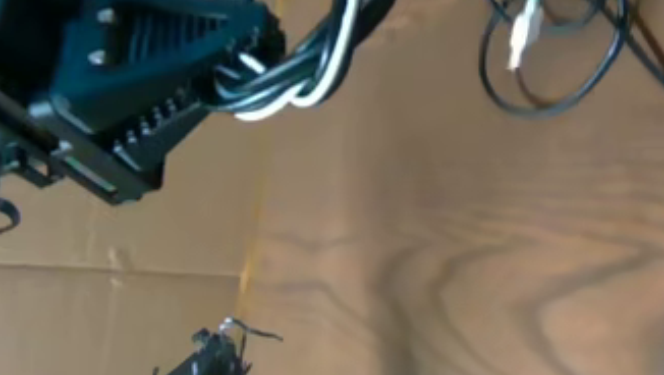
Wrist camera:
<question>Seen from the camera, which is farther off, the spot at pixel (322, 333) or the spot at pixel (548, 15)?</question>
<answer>The spot at pixel (322, 333)</answer>
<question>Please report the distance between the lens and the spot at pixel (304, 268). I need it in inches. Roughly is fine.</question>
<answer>30 inches</answer>
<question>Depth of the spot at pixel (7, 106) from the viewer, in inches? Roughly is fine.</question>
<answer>10 inches</answer>
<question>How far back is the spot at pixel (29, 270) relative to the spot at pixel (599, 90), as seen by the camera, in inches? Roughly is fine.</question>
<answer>25 inches</answer>
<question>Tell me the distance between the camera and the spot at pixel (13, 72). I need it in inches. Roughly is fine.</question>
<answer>10 inches</answer>
